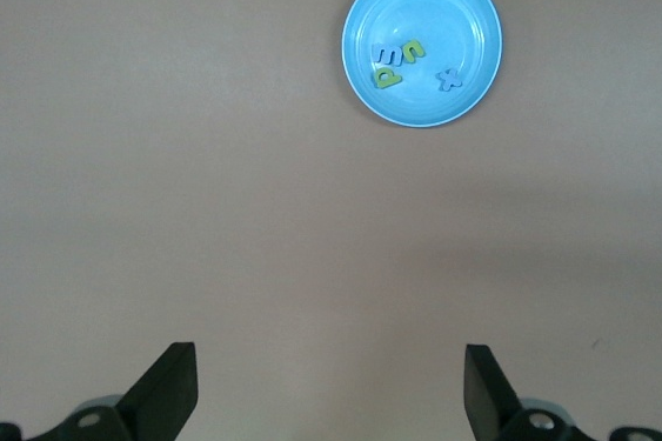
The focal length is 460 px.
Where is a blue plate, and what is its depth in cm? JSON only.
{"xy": [427, 9], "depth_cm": 57.9}
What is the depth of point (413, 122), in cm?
59.0
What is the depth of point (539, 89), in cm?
59.6
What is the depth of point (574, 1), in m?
0.576
